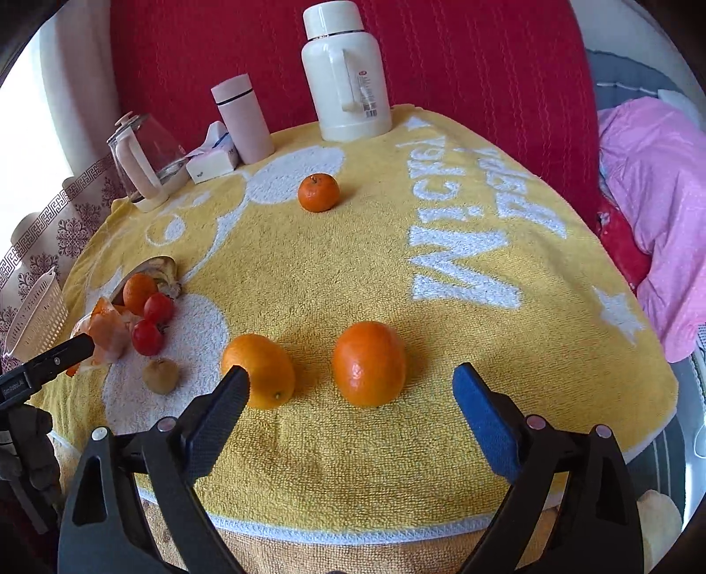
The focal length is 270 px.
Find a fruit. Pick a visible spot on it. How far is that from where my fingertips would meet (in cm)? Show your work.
Where the fingertips would meet: at (353, 366), depth ≈ 12.9 cm
Fruit: at (369, 353), depth ≈ 11.5 cm
Ahead = object depth − fingertip depth = 11.5 − 12.9 = -1.4 cm
Right of the fingertips ≈ 0.7 cm
Down from the fingertips ≈ -0.9 cm
Straight-line distance = √(ahead² + right² + down²) = √((-1.4)² + 0.7² + (-0.9)²) = 1.8 cm
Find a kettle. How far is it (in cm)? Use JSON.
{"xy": [150, 160], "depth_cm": 37.2}
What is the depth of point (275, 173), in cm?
33.1
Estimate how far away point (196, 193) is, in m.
0.38
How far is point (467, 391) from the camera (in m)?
0.10
